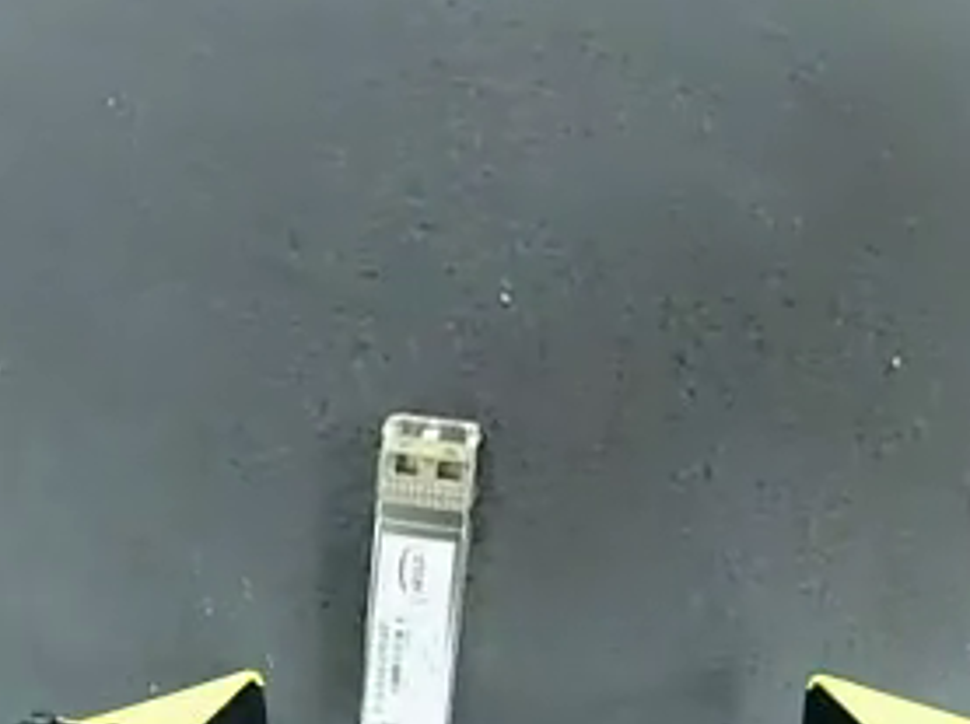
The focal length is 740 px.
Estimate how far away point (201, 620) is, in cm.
11.3
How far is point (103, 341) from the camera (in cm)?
11.3
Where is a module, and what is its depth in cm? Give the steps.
Position in the image: (418, 645)
Opposite edges: (368, 589), (462, 598)
Span in pixels = √((462 − 368)² + (598 − 589)²) = 94 px
True span ≈ 1.4 cm
Distance = focal length × true span ÷ span in pixels = 740 × 1.4 ÷ 94 = 11.0 cm
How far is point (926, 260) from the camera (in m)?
0.115
